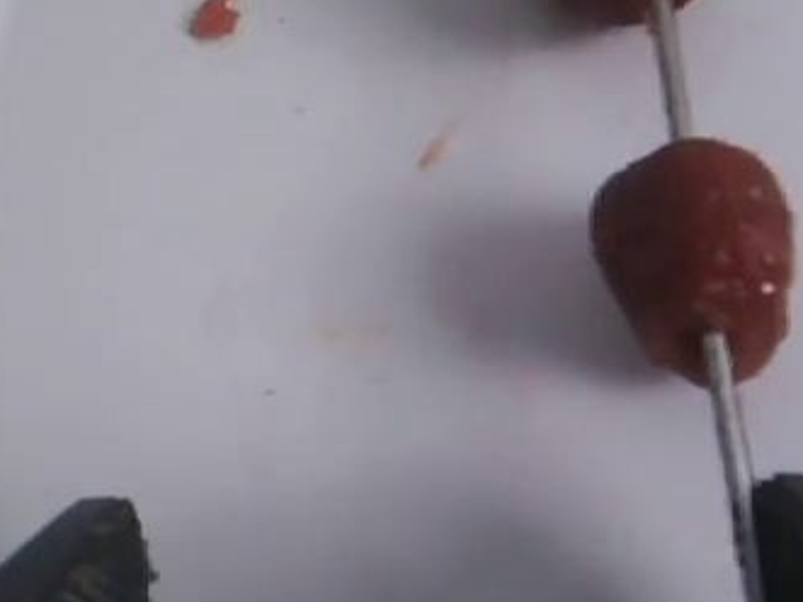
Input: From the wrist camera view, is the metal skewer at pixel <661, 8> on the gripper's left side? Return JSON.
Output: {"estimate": false}
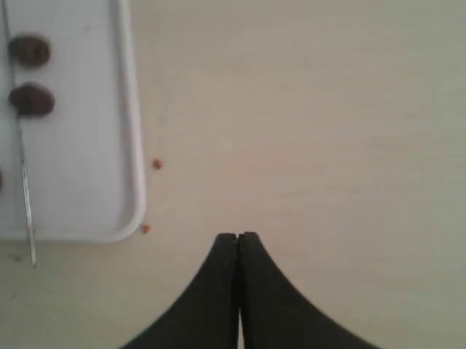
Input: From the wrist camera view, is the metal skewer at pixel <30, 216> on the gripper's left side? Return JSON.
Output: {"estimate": true}
